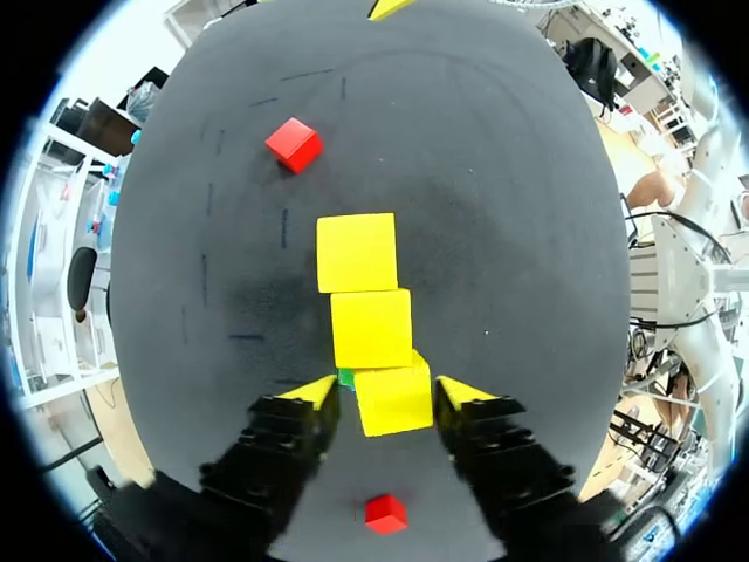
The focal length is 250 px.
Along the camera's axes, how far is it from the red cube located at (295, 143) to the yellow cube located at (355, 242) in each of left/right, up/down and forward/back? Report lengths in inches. 2.2 inches right, 3.5 inches down, 2.4 inches back.
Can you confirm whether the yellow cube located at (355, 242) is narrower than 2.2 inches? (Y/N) Y.
